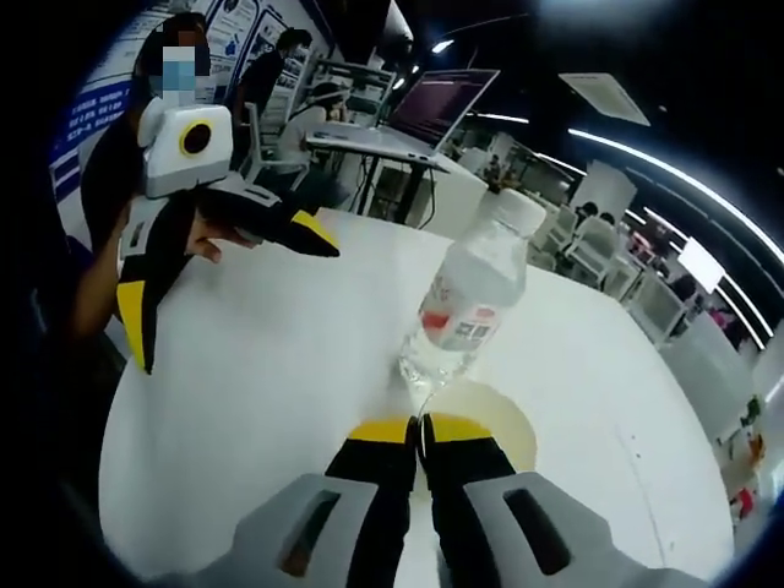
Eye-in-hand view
Moving straight from the camera at a steady speed, which of the laptop or the bottle at (478, 284) would be reached later?
(1) the laptop
(2) the bottle
(1) the laptop

If each object's y is its pixel distance from the top edge of the image, which is farther from zero, the laptop or the bottle at (478, 284)?
(1) the laptop
(2) the bottle
(2) the bottle

Would a student be correct in claiming the camera is closer to the bottle at (478, 284) than to the laptop?
(1) yes
(2) no
(1) yes

